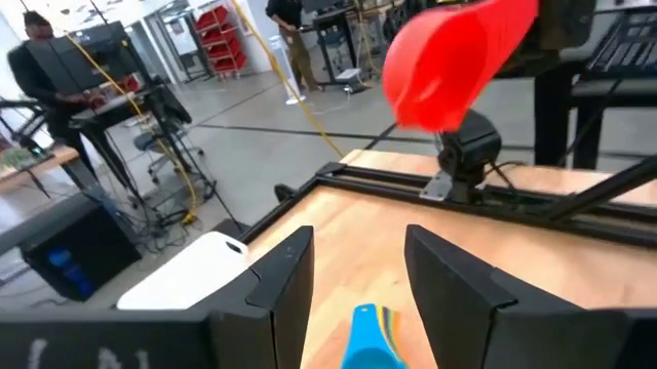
**Question:** How much distance separates the camera from pixel (130, 105)? No need to be exact.
**Answer:** approx. 2.5 m

**Question:** Camera distance of pixel (90, 234)? No need to be exact.
**Answer:** approx. 2.1 m

**Question:** Is it the case that pixel (563, 203) is closer to the camera than pixel (171, 114)? (yes/no)
**Answer:** yes

**Question:** please estimate depth for pixel (59, 44)
No need to be exact.
**Answer:** approx. 2.1 m

**Question:** Please identify which of pixel (21, 153) and pixel (590, 301) is nearest the camera.
**Answer:** pixel (590, 301)

